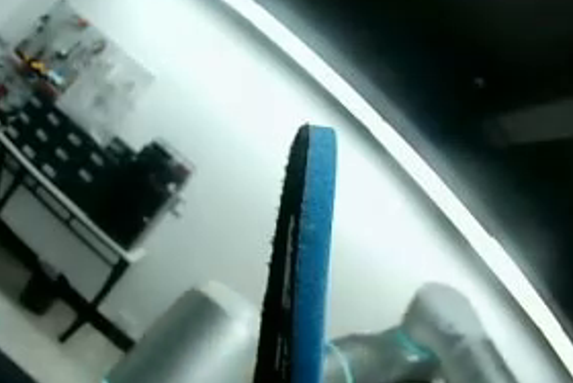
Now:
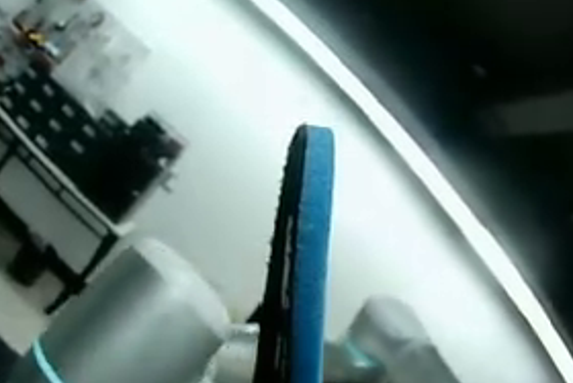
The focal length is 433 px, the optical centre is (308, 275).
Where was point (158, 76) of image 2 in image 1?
[162, 102]
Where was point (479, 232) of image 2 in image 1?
[484, 239]
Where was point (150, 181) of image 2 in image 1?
[159, 207]
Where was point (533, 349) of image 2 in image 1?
[544, 353]
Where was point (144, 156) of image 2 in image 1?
[152, 182]
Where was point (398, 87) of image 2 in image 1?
[399, 101]
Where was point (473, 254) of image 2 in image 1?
[481, 264]
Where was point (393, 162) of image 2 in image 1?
[398, 177]
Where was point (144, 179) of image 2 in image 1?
[153, 205]
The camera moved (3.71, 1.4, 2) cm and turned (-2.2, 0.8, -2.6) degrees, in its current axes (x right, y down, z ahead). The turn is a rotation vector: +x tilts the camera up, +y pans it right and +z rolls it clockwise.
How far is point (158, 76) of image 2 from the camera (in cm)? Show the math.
Match in image 1: (162, 102)
Lens distortion: too large to triangulate
Depth by eye ≈ 274.4 cm
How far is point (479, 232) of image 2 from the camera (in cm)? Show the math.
Match in image 1: (484, 239)
Lens distortion: too large to triangulate
Depth by eye ≈ 316.4 cm
